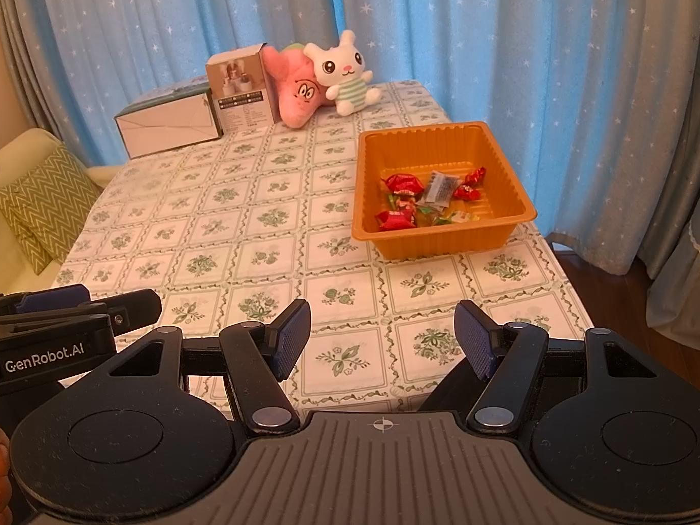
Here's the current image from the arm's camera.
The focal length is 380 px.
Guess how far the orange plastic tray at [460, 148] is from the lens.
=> 63.6 cm
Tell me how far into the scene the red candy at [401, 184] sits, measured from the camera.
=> 55.9 cm
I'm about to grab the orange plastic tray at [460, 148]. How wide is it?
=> 21.8 cm
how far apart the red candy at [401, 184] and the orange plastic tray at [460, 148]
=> 14.9 cm
